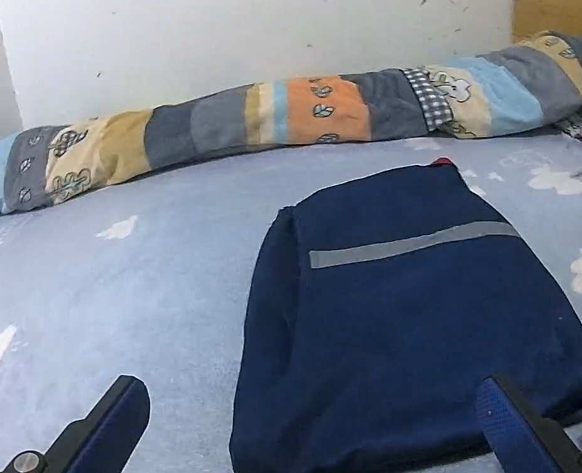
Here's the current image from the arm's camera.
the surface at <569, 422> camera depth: 19.3cm.
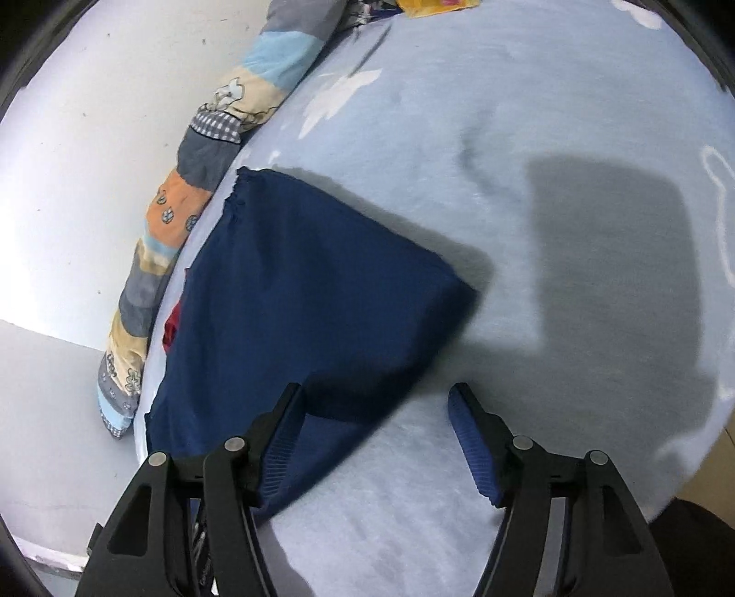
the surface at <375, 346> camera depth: 12.1cm.
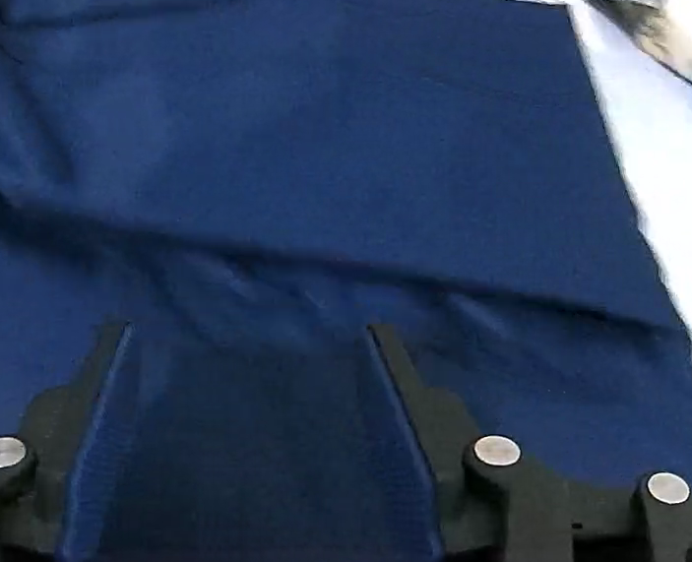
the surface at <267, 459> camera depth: 17.6cm.
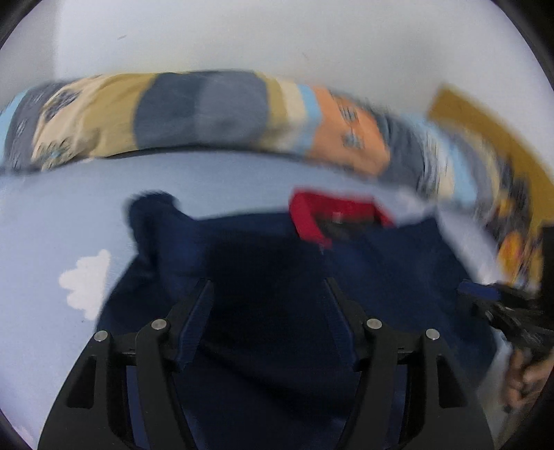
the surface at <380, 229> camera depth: 24.5cm.
